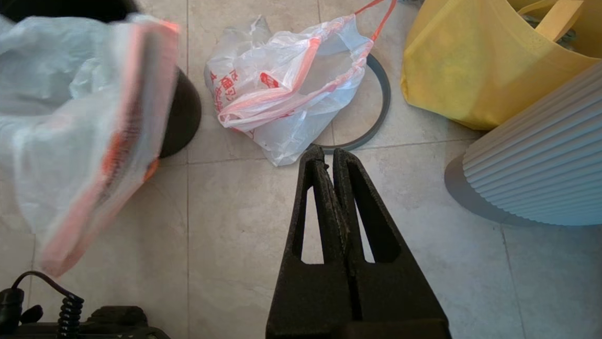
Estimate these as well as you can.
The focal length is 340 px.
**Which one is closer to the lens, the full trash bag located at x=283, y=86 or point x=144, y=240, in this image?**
The full trash bag located at x=283, y=86

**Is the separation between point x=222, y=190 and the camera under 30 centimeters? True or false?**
False

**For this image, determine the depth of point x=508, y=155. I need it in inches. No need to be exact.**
18 inches

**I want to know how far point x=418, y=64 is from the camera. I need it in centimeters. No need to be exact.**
64 centimeters

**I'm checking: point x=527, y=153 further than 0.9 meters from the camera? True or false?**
False

